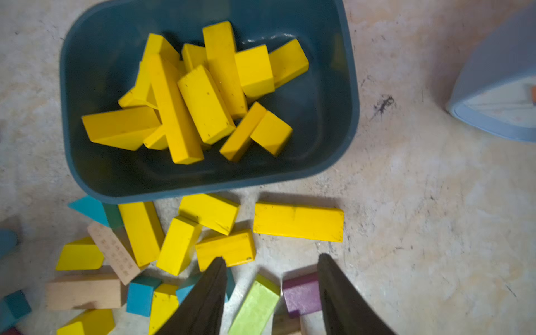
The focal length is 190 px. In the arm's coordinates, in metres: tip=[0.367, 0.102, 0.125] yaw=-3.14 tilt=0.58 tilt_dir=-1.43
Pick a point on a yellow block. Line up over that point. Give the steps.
Yellow block: at (280, 219)
Going straight down, the gripper lands at: (279, 229)
Offset right in the picture ≈ 0.001 m
Offset up in the picture ≈ 0.010 m
Picture right, in the arm's axes = (cos(yaw), sin(yaw)) = (cos(-3.14), sin(-3.14)) = (-1.000, -0.002)
Picture up, in the arm's axes = (-sin(yaw), cos(yaw)) = (0.002, -1.000)
Move = offset right × picture right + offset up × picture up = 0.001 × (-1.000, -0.002) + 0.010 × (0.002, -1.000) = (-0.001, -0.010) m
Goal = tip + move = (0.367, 0.102) + (-0.001, -0.010) = (0.366, 0.092) m
Length of the move = √((-0.001)² + (-0.010)²) = 0.010 m
Already lined up (within 0.02 m)? 0.010 < 0.02, so yes
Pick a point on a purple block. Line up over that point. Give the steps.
Purple block: at (300, 289)
Going straight down, the gripper lands at: (279, 229)
Offset right in the picture ≈ 0.022 m
Offset up in the picture ≈ -0.054 m
Picture right, in the arm's axes = (cos(yaw), sin(yaw)) = (cos(-3.14), sin(-3.14)) = (-1.000, -0.002)
Picture up, in the arm's axes = (-sin(yaw), cos(yaw)) = (0.002, -1.000)
Move = offset right × picture right + offset up × picture up = 0.022 × (-1.000, -0.002) + (-0.054) × (0.002, -1.000) = (-0.022, 0.054) m
Goal = tip + move = (0.367, 0.102) + (-0.022, 0.054) = (0.345, 0.156) m
Length of the move = √((-0.022)² + 0.054²) = 0.058 m
Already lined up (within 0.02 m)? 0.058 ≥ 0.02, so no
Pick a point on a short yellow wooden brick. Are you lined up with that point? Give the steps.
Short yellow wooden brick: at (177, 250)
Going straight down, the gripper lands at: (279, 229)
Offset right in the picture ≈ -0.103 m
Offset up in the picture ≈ -0.021 m
Picture right, in the arm's axes = (cos(yaw), sin(yaw)) = (cos(-3.14), sin(-3.14)) = (-1.000, -0.002)
Picture up, in the arm's axes = (-sin(yaw), cos(yaw)) = (0.002, -1.000)
Move = offset right × picture right + offset up × picture up = -0.103 × (-1.000, -0.002) + (-0.021) × (0.002, -1.000) = (0.103, 0.021) m
Goal = tip + move = (0.367, 0.102) + (0.103, 0.021) = (0.470, 0.123) m
Length of the move = √(0.103² + 0.021²) = 0.105 m
Lined up (within 0.02 m)? 0.105 ≥ 0.02, so no
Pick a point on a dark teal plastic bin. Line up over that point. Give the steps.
Dark teal plastic bin: at (120, 176)
Going straight down, the gripper lands at: (279, 229)
Offset right in the picture ≈ -0.158 m
Offset up in the picture ≈ 0.048 m
Picture right, in the arm's axes = (cos(yaw), sin(yaw)) = (cos(-3.14), sin(-3.14)) = (-1.000, -0.002)
Picture up, in the arm's axes = (-sin(yaw), cos(yaw)) = (0.002, -1.000)
Move = offset right × picture right + offset up × picture up = -0.158 × (-1.000, -0.002) + 0.048 × (0.002, -1.000) = (0.158, -0.048) m
Goal = tip + move = (0.367, 0.102) + (0.158, -0.048) = (0.525, 0.054) m
Length of the move = √(0.158² + (-0.048)²) = 0.165 m
Already lined up (within 0.02 m)? 0.165 ≥ 0.02, so no
